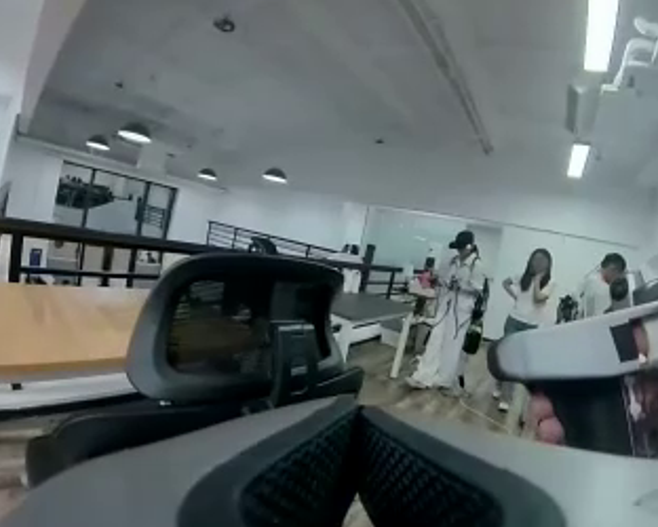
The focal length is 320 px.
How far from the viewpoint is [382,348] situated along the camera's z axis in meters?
3.899

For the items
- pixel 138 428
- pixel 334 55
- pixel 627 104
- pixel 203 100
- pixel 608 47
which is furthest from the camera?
pixel 203 100

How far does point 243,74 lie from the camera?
4359mm

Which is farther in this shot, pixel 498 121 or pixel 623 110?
pixel 498 121

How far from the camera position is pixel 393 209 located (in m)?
5.619

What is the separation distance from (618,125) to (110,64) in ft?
24.415

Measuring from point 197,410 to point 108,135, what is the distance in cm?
799.3

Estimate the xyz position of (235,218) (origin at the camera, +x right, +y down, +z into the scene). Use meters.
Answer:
(-1.934, -0.921, 6.401)

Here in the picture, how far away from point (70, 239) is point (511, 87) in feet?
14.426

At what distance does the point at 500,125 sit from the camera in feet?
13.499

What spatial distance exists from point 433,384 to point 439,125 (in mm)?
4015

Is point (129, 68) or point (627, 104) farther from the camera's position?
point (129, 68)

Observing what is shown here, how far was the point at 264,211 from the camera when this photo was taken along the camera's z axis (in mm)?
6235

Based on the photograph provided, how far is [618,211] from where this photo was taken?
3864 millimetres

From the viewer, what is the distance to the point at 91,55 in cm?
394.4

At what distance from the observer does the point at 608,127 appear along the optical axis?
2.847 meters

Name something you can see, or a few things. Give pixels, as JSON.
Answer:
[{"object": "counter", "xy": [32, 332]}]

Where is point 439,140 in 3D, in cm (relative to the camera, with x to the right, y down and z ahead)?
(200.3, -225.8, 532.7)
